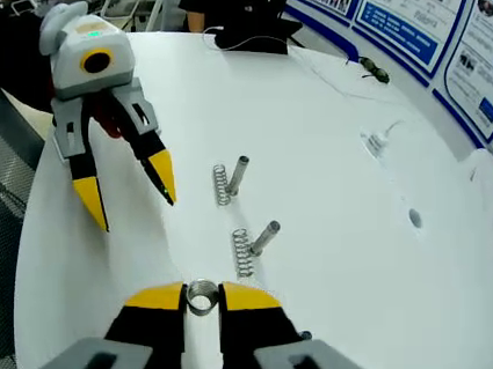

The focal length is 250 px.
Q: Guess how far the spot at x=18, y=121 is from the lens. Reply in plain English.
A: Approximately 8.2in.
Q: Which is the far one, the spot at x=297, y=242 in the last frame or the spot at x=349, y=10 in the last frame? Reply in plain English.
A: The spot at x=349, y=10 in the last frame sits farther back.
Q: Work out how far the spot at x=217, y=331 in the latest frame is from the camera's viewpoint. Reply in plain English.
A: Looks like 7.8in.
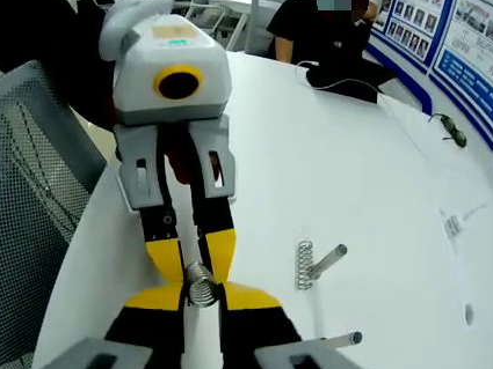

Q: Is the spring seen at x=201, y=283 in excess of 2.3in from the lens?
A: yes
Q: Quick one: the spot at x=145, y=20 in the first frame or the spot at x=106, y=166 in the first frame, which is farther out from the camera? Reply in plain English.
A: The spot at x=145, y=20 in the first frame is deeper.
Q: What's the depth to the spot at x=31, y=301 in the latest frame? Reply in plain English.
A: It's about 6.1in away.
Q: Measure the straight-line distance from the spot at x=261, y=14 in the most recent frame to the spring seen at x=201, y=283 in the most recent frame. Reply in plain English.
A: Somewhere around 49.4in.
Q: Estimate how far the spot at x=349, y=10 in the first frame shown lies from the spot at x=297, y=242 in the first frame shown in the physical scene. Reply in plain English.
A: Just about 117.5in.
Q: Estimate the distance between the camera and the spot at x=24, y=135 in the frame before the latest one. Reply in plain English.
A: The depth is 8.8in.
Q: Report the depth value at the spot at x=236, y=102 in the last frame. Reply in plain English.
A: 16.8in.
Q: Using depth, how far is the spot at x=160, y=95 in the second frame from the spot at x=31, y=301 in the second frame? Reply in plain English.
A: Around 9.6in, point to point.
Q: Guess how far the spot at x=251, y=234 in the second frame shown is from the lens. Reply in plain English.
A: The depth is 10.3in.
